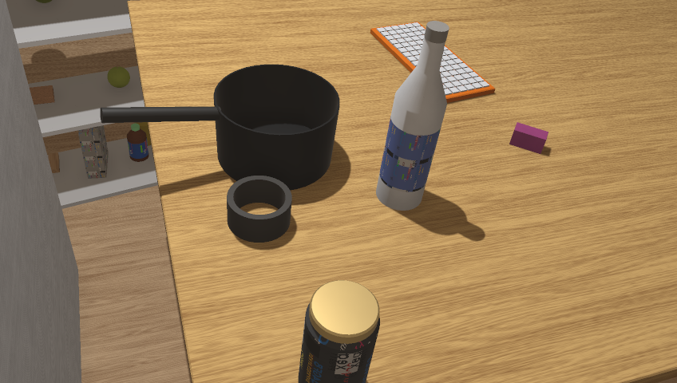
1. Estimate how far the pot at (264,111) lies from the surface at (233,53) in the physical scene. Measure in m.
They're about 0.25m apart.
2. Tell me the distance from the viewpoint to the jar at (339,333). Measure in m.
0.61m from the camera.
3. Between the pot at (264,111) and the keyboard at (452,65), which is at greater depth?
the keyboard
